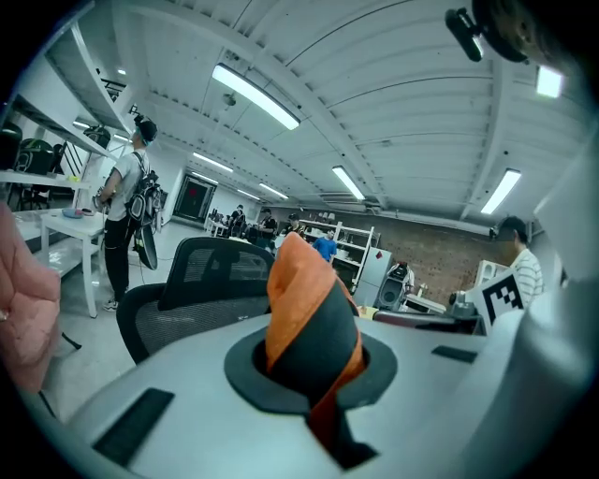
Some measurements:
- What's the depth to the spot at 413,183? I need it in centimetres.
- 234 centimeters
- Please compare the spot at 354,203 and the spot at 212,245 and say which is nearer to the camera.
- The spot at 212,245
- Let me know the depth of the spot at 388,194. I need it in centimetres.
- 311 centimeters
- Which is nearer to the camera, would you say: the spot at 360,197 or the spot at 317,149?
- The spot at 317,149
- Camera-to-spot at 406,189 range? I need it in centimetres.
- 262 centimeters
